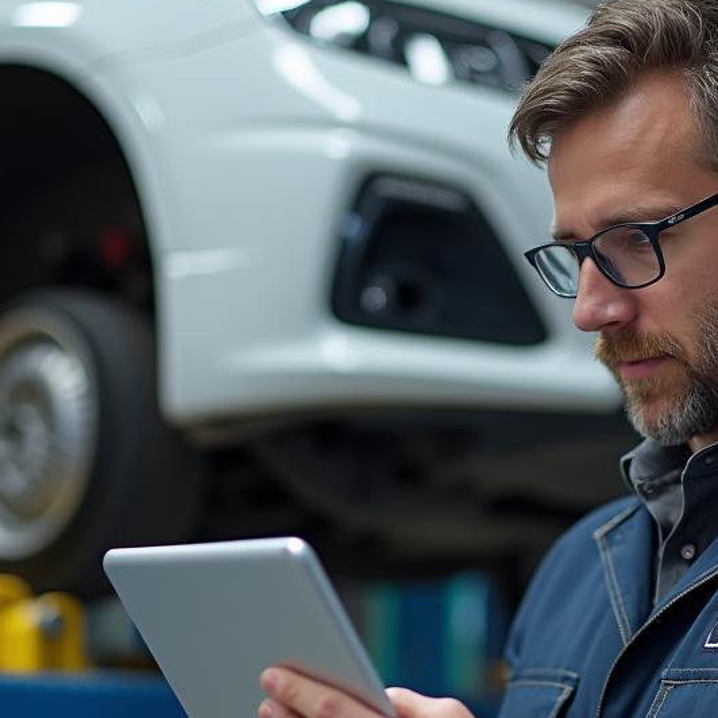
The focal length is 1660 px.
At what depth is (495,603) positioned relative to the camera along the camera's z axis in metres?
3.72

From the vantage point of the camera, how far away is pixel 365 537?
2883 mm

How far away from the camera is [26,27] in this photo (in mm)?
2384

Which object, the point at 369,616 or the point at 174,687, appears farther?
the point at 369,616

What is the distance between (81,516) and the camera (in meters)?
2.26

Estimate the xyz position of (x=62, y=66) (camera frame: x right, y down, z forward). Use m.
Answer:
(-0.41, -0.40, 2.35)

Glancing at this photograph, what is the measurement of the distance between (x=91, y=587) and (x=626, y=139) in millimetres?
1346

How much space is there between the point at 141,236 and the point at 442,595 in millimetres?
1927

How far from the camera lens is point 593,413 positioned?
2274mm

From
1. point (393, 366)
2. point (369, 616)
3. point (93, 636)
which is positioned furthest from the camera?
point (93, 636)

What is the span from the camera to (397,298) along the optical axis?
7.29 feet

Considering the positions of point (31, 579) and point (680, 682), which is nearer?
point (680, 682)

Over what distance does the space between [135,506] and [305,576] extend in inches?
54.7

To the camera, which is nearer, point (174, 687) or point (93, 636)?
point (174, 687)

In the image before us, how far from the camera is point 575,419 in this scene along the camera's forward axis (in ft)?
7.55

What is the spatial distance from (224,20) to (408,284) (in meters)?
0.42

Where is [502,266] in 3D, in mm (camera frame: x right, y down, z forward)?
(196, -126, 2264)

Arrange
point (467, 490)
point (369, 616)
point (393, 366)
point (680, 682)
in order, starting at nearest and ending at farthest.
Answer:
point (680, 682) < point (393, 366) < point (467, 490) < point (369, 616)

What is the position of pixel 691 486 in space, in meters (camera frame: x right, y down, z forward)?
(0.24, 0.09, 1.19)

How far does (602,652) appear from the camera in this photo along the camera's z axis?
48.6 inches

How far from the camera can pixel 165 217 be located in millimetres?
2226

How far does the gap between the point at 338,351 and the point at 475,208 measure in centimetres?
29

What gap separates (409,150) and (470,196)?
0.37 ft
